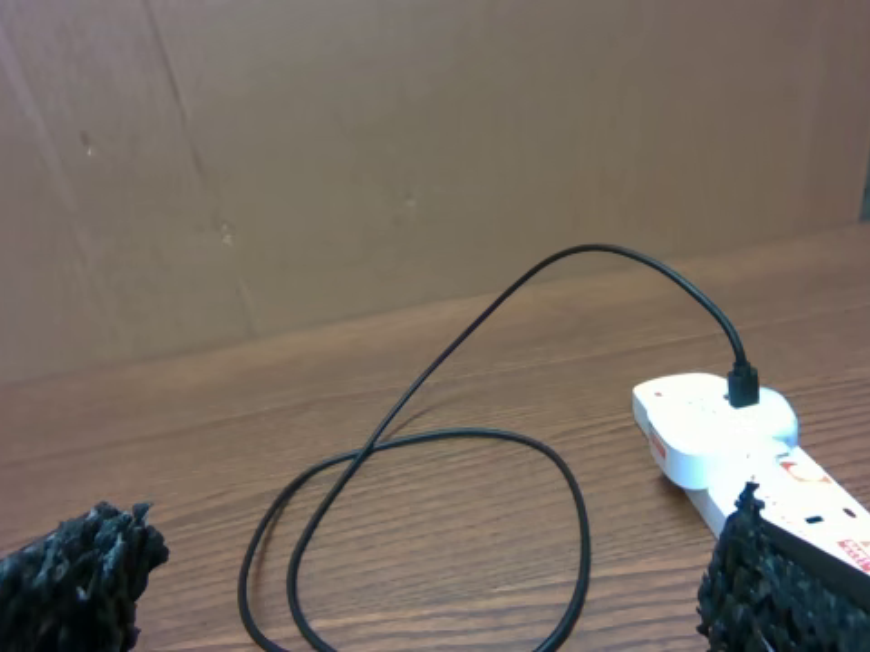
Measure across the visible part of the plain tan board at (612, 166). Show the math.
True size ≈ 66.8 cm
Edges: (209, 166), (863, 166)
Size in pixels = 863 - 209 = 654 px
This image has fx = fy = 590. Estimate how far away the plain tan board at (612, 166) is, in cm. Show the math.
Depth = focal length × true size / size in pixels = 590 × 66.8 / 654 = 60.3 cm
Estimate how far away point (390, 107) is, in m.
0.56
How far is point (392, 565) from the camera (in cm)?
32.8
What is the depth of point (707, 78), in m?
0.56
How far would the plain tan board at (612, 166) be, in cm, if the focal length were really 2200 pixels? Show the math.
Depth = focal length × true size / size in pixels = 2200 × 66.8 / 654 = 224.7 cm
